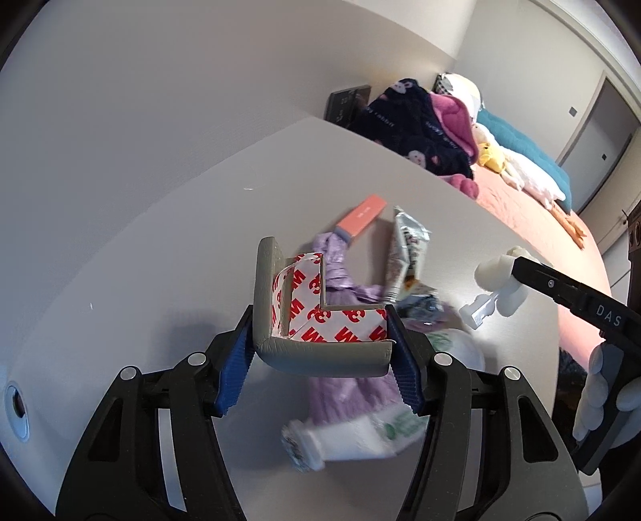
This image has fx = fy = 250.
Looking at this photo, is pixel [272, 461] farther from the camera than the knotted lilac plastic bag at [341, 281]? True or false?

false

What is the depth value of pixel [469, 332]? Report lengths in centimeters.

19.0

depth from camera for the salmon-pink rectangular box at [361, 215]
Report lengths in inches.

8.6

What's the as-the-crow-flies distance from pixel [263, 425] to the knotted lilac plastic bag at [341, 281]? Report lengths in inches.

4.5

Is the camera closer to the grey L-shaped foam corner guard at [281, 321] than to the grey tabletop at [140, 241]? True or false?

true

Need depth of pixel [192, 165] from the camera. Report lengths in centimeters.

23.0

